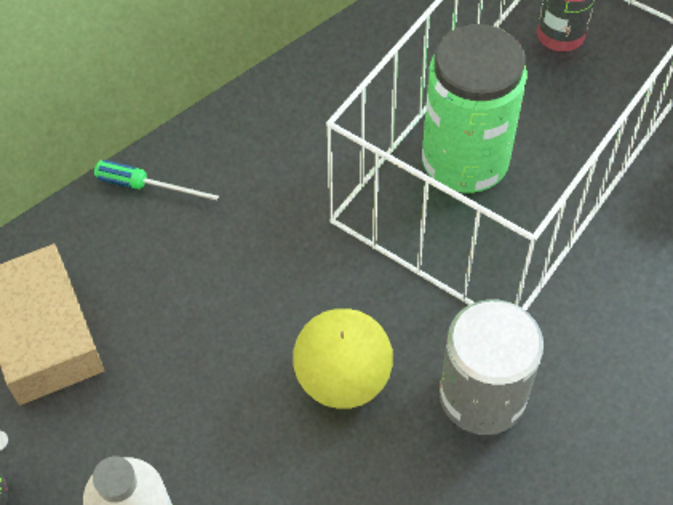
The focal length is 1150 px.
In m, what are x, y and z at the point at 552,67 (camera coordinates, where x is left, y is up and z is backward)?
(-0.220, 0.189, -1.181)

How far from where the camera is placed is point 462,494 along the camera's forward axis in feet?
3.117

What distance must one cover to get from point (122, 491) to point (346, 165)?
436mm

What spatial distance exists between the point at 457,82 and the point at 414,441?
0.307 m

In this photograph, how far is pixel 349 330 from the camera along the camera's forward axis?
3.094 ft

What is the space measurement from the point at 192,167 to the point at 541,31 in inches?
15.21

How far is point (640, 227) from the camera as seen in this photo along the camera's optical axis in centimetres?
108.1

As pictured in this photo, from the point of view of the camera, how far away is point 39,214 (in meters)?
1.097

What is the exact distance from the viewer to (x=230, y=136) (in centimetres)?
114.2

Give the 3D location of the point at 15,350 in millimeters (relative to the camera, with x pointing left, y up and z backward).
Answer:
(275, -84, -970)

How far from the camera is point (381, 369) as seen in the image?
94.6 centimetres

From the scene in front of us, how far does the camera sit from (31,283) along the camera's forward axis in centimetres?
100.4

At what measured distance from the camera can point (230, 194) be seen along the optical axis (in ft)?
3.629
